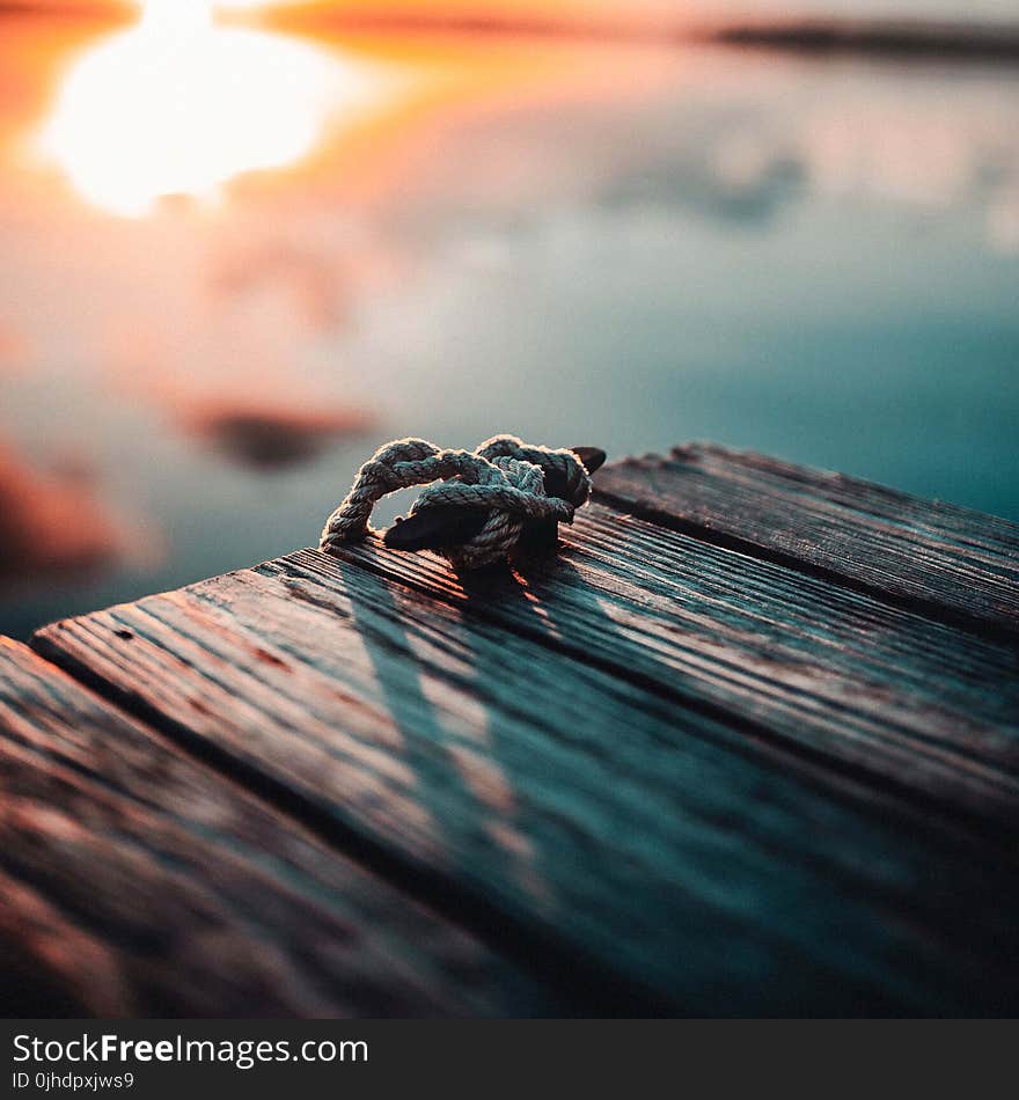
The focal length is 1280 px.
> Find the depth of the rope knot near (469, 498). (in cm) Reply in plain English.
From the lens, the rope knot near (469, 498) is about 73.5 cm away.
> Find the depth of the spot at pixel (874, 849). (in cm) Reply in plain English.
From the lens, the spot at pixel (874, 849) is about 55.5 cm away.
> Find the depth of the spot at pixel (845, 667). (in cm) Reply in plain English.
From the lens, the spot at pixel (845, 667) is about 67.3 cm away.
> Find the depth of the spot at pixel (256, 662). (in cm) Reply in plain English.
From the lens, the spot at pixel (256, 662) is about 64.5 cm away.
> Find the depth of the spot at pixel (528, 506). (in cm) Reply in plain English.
From the lens, the spot at pixel (528, 506) is about 74.8 cm away.
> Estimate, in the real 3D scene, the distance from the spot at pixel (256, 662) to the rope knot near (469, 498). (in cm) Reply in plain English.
The straight-line distance between the spot at pixel (256, 662) and the rope knot near (469, 498) is 16.3 cm.
